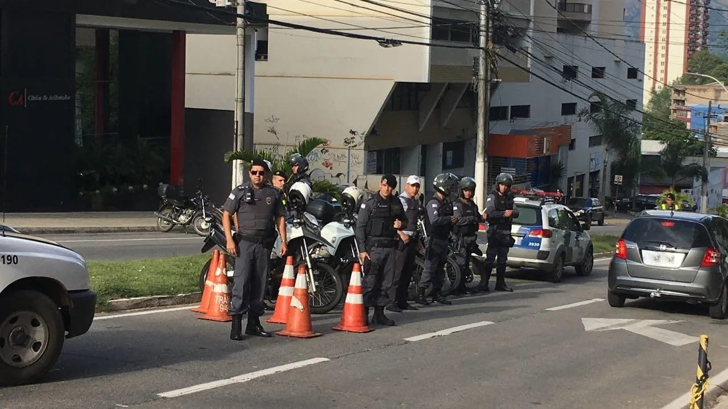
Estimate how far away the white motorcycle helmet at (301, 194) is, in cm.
1236.7
